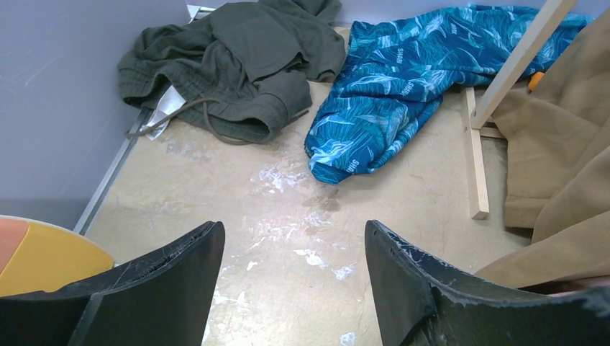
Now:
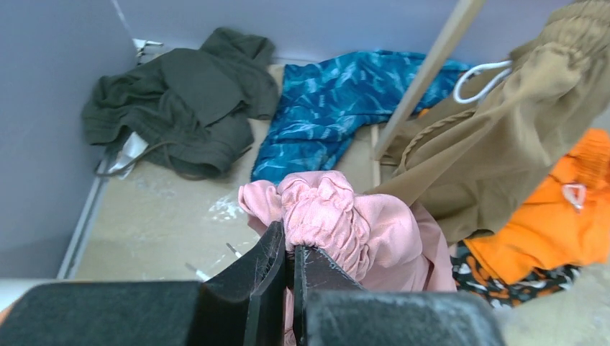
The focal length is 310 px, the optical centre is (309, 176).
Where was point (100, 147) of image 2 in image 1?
[135, 109]
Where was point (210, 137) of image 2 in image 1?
[259, 91]
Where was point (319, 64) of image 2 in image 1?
[394, 22]
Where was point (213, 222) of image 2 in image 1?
[253, 195]
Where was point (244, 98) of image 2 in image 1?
[303, 53]
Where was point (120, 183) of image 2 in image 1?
[149, 144]
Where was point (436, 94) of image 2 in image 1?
[551, 58]
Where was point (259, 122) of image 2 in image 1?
[319, 85]
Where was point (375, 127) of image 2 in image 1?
[470, 90]
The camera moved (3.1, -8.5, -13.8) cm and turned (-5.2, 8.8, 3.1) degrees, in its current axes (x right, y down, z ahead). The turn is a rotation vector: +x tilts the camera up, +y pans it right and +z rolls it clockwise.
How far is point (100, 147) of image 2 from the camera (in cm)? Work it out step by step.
In image 1: (135, 109)
Lens distortion: small
Without the rotation = (135, 109) rotated by (5.2, -8.8, -3.1) degrees = (55, 82)
Parallax in y = 82 − 147 = -65 px
Pixels from centre = 82 − 176 = -94 px
Depth = (focal length × move down − pixels from centre × move ahead) / parallax = (310 × (-8.5) − (-94) × (-13.8)) / (-65) = (-2635 − 1297.2) / (-65) = -3932.2 / (-65) = 60.5 cm
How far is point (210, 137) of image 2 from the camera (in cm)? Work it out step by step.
In image 1: (259, 91)
Lens distortion: small
Without the rotation = (259, 91) rotated by (5.2, -8.8, -3.1) degrees = (200, 60)
Parallax in y = 60 − 137 = -77 px
Pixels from centre = 60 − 176 = -116 px
Depth = (focal length × move down − pixels from centre × move ahead) / parallax = (310 × (-8.5) − (-116) × (-13.8)) / (-77) = (-2635 − 1600.8) / (-77) = -4235.8 / (-77) = 55.0 cm
